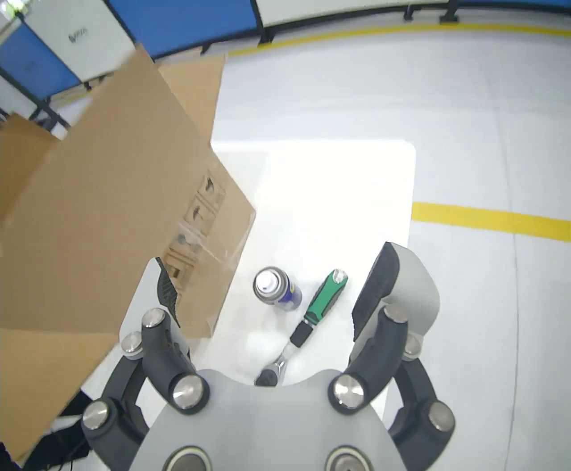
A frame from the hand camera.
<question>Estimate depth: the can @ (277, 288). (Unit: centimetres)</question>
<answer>23.7 centimetres</answer>
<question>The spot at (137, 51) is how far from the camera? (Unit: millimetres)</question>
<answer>171 millimetres</answer>
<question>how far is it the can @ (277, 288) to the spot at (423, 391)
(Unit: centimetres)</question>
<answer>17.3 centimetres</answer>
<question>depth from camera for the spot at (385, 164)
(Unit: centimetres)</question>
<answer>36.8 centimetres</answer>
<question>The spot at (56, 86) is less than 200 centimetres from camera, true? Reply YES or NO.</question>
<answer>NO</answer>
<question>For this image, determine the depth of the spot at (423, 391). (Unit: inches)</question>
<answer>2.8 inches</answer>
